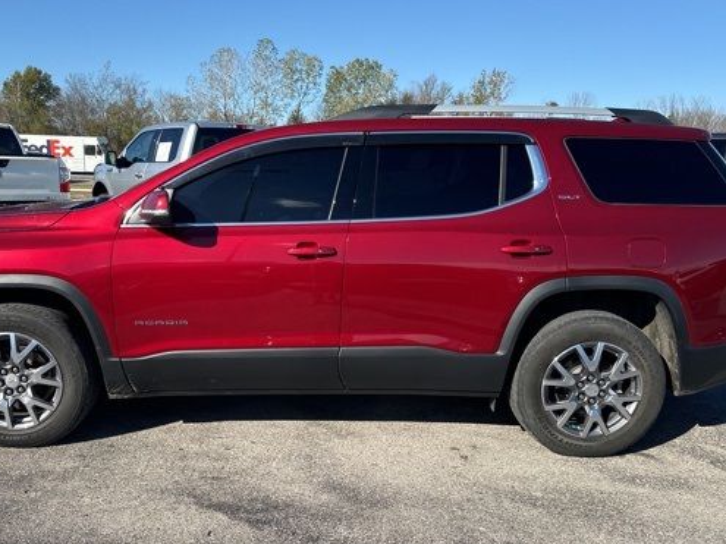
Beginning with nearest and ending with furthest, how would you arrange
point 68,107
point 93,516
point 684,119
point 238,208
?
1. point 93,516
2. point 238,208
3. point 684,119
4. point 68,107

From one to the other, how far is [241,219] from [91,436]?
159cm

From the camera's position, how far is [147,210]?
3.54 m

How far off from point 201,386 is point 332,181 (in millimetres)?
1355

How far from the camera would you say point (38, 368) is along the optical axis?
3656 mm

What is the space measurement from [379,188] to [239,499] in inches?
70.3

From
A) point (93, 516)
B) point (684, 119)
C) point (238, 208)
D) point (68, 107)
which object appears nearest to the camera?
point (93, 516)

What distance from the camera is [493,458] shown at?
3812 mm

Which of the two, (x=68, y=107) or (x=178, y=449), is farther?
(x=68, y=107)

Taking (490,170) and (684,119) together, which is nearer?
(490,170)

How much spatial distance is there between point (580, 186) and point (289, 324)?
1.78 metres

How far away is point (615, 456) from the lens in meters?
3.89

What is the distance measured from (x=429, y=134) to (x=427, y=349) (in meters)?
1.21

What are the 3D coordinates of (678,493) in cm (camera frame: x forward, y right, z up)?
(348, 158, -112)

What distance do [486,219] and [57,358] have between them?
2461 mm

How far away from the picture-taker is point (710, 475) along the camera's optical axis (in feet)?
12.2

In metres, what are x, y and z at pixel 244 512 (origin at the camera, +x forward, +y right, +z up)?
(3.14, -0.56, -1.13)

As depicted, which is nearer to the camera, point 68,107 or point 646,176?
point 646,176

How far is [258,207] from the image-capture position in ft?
12.2

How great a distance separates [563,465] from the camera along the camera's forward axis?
12.3ft

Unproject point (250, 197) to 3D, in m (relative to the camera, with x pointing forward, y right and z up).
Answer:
(3.72, -0.63, 0.41)

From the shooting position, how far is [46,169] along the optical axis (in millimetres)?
9971

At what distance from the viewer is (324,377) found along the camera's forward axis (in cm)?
375
